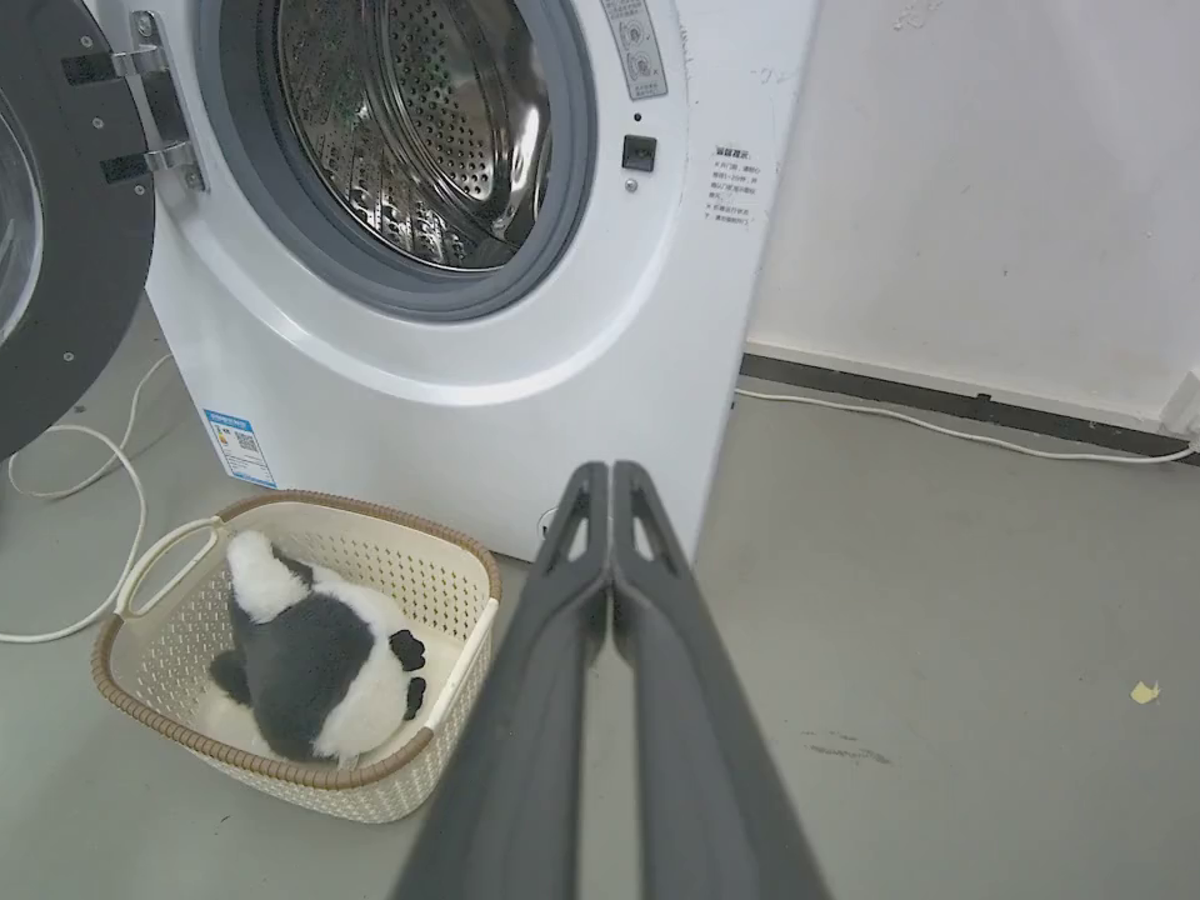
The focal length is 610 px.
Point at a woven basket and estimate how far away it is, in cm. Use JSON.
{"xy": [401, 554], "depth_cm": 61.2}
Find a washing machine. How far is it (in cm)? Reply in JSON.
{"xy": [429, 195], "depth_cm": 78.3}
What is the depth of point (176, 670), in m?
0.55
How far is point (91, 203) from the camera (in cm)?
47.2
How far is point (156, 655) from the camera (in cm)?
52.6
